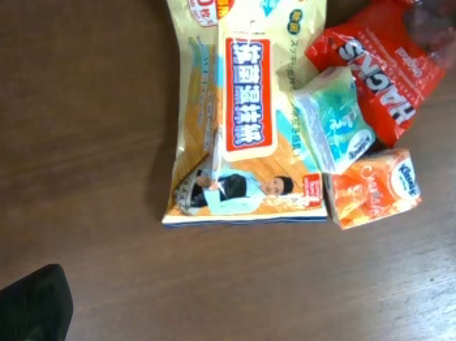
Check this for me: is the green packet seen at (339, 133) narrower than 90 millimetres?
Options: No | Yes
Yes
In camera-relative terms, what left/right, up/down and forward/back movement carries the green packet seen at (339, 133) to the position of the orange-and-white packet seen at (374, 193)?
Options: left by 34 millimetres, down by 50 millimetres and forward by 32 millimetres | left by 34 millimetres, up by 50 millimetres and forward by 32 millimetres | right by 34 millimetres, down by 50 millimetres and forward by 32 millimetres | right by 34 millimetres, up by 50 millimetres and forward by 32 millimetres
right by 34 millimetres, down by 50 millimetres and forward by 32 millimetres
Does the orange-and-white packet seen at (374, 193) measure narrower than 30 millimetres?
Options: No | Yes
No
